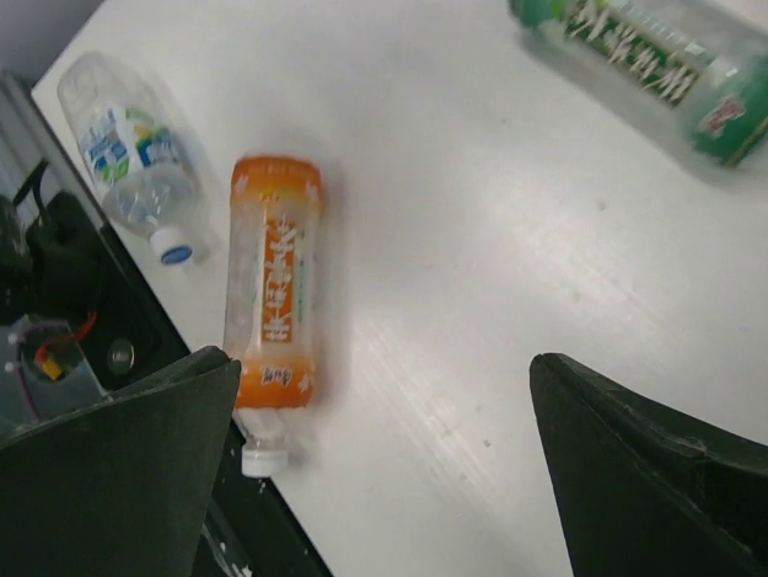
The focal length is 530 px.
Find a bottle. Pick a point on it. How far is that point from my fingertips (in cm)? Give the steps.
Where the fingertips would meet: pixel (381, 358), depth ≈ 14.9 cm
Bottle: pixel (109, 103), depth ≈ 42.9 cm
Forward = object depth - fingertip depth = 42.9 - 14.9 = 28.0 cm
Right of the fingertips ≈ -22.6 cm
Down from the fingertips ≈ -17.2 cm
Distance = √(forward² + right² + down²) = √(28.0² + (-22.6)² + (-17.2)²) = 39.9 cm
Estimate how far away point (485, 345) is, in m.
0.35
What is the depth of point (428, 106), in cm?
39.3
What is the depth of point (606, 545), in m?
0.10
